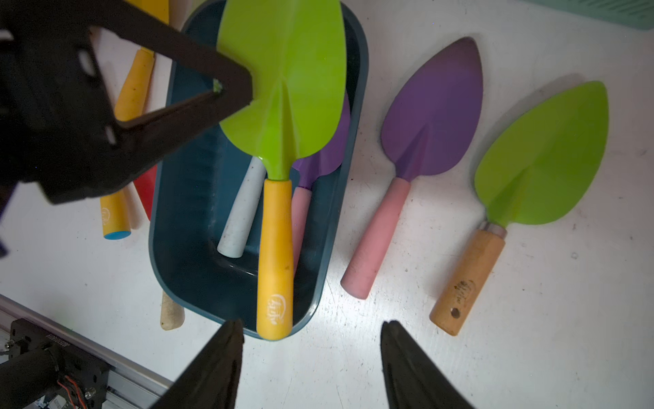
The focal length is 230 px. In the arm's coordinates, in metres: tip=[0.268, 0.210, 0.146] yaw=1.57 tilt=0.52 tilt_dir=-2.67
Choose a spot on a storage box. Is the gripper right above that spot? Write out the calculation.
Storage box: at (183, 226)
Spot straight below the gripper: (348, 266)
Error right in the image: about -0.169 m
Error up in the image: about 0.026 m
Image right, in the arm's axes = (cos(yaw), sin(yaw)) = (cos(1.57), sin(1.57)) = (0.001, 1.000)
Image up, in the arm's axes = (-sin(yaw), cos(yaw)) = (-1.000, 0.001)
Move = error right * image right + error up * image up = -0.169 * (0.001, 1.000) + 0.026 * (-1.000, 0.001) = (-0.026, -0.169) m
New position = tip + move = (0.268, 0.210) + (-0.026, -0.169) = (0.242, 0.041) m
Distance to move = sqrt((-0.026)^2 + (-0.169)^2) = 0.171 m
Lined up (within 0.02 m)? 0.171 >= 0.02, so no
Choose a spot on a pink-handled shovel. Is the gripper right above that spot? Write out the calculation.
Pink-handled shovel: at (432, 114)
Spot straight below the gripper: (348, 266)
Error right in the image: about 0.070 m
Error up in the image: about 0.124 m
Image right, in the arm's axes = (cos(yaw), sin(yaw)) = (cos(1.57), sin(1.57)) = (0.001, 1.000)
Image up, in the arm's axes = (-sin(yaw), cos(yaw)) = (-1.000, 0.001)
Move = error right * image right + error up * image up = 0.070 * (0.001, 1.000) + 0.124 * (-1.000, 0.001) = (-0.124, 0.070) m
New position = tip + move = (0.268, 0.210) + (-0.124, 0.070) = (0.144, 0.280) m
Distance to move = sqrt((-0.124)^2 + 0.070^2) = 0.142 m
Lined up (within 0.02 m)? 0.142 >= 0.02, so no
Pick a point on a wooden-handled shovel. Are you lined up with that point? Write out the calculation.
Wooden-handled shovel: at (542, 158)
Spot straight below the gripper: (348, 266)
Error right in the image: about 0.151 m
Error up in the image: about 0.085 m
Image right, in the arm's axes = (cos(yaw), sin(yaw)) = (cos(1.57), sin(1.57)) = (0.001, 1.000)
Image up, in the arm's axes = (-sin(yaw), cos(yaw)) = (-1.000, 0.001)
Move = error right * image right + error up * image up = 0.151 * (0.001, 1.000) + 0.085 * (-1.000, 0.001) = (-0.085, 0.151) m
New position = tip + move = (0.268, 0.210) + (-0.085, 0.151) = (0.183, 0.361) m
Distance to move = sqrt((-0.085)^2 + 0.151^2) = 0.173 m
Lined up (within 0.02 m)? 0.173 >= 0.02, so no
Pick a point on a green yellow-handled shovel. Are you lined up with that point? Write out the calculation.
Green yellow-handled shovel: at (283, 88)
Spot straight below the gripper: (348, 266)
Error right in the image: about -0.031 m
Error up in the image: about 0.114 m
Image right, in the arm's axes = (cos(yaw), sin(yaw)) = (cos(1.57), sin(1.57)) = (0.001, 1.000)
Image up, in the arm's axes = (-sin(yaw), cos(yaw)) = (-1.000, 0.001)
Move = error right * image right + error up * image up = -0.031 * (0.001, 1.000) + 0.114 * (-1.000, 0.001) = (-0.114, -0.031) m
New position = tip + move = (0.268, 0.210) + (-0.114, -0.031) = (0.154, 0.179) m
Distance to move = sqrt((-0.114)^2 + (-0.031)^2) = 0.118 m
Lined up (within 0.02 m)? 0.118 >= 0.02, so no
